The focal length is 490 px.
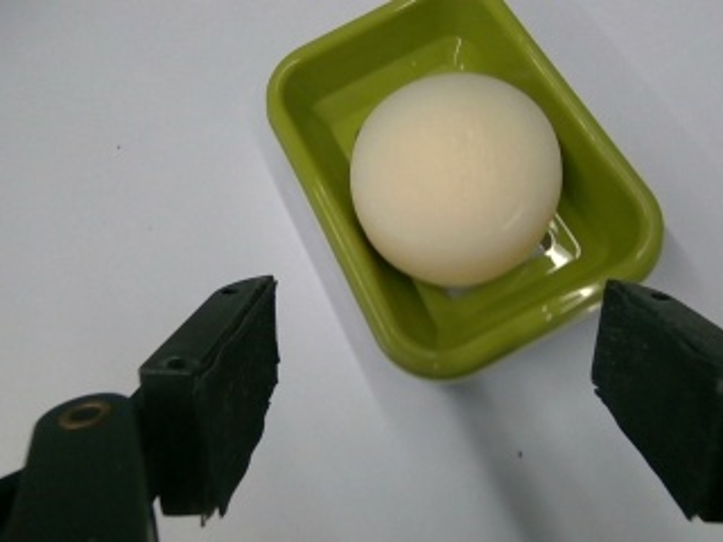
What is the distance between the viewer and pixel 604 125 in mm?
188

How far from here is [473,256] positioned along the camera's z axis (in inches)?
5.63

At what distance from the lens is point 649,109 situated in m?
0.186

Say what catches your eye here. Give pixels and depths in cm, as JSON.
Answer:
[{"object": "cream ball", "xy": [457, 177], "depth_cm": 14.4}]

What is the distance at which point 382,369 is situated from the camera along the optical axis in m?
0.177

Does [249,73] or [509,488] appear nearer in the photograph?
[509,488]

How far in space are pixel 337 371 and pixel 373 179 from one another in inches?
2.82

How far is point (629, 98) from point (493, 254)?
104mm

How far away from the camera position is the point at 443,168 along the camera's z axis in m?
0.146

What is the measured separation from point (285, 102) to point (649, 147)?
0.453 ft

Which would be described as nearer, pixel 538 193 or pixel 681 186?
pixel 538 193

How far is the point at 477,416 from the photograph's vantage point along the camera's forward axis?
165 millimetres

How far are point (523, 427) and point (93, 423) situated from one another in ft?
0.447

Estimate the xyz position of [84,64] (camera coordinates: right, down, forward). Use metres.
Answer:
(-0.137, -0.103, 0.249)

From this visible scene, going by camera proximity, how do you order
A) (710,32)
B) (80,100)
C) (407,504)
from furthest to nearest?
(80,100) → (710,32) → (407,504)

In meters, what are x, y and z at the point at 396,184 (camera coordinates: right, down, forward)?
(0.011, -0.026, 0.148)

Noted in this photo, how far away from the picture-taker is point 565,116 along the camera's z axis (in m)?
0.155

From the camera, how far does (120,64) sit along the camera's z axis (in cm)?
24.4
